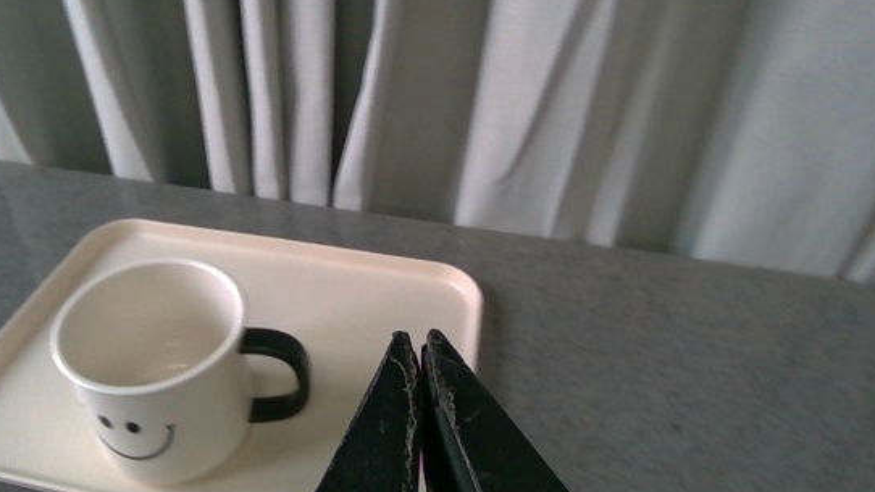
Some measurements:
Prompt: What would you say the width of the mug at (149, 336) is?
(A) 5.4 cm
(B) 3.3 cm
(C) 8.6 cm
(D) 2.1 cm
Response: C

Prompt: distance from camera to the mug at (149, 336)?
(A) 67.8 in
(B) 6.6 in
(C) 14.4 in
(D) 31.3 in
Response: C

